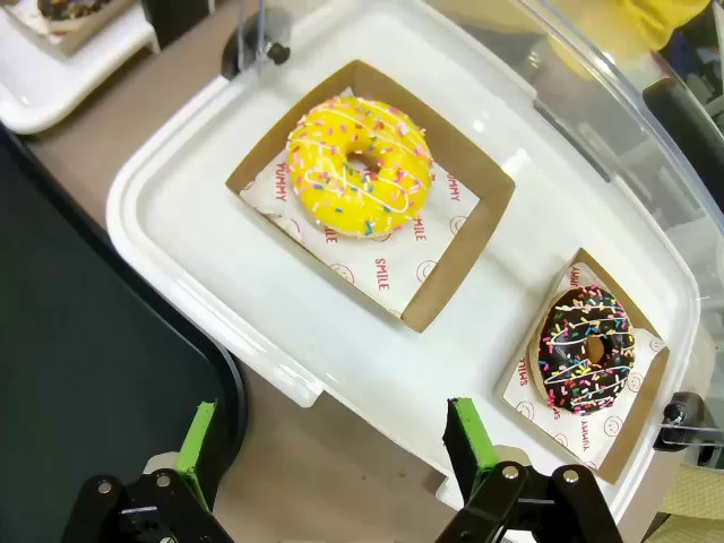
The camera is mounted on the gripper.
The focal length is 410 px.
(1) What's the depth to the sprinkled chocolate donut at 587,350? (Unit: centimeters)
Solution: 25.0 cm
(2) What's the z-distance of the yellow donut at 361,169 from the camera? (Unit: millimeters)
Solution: 250 mm
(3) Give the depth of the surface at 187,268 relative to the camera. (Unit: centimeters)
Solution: 23.1 cm
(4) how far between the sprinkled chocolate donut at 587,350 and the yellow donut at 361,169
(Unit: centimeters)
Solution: 19.5 cm
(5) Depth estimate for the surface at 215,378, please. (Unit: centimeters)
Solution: 23.2 cm
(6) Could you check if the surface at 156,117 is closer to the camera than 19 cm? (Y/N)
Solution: N
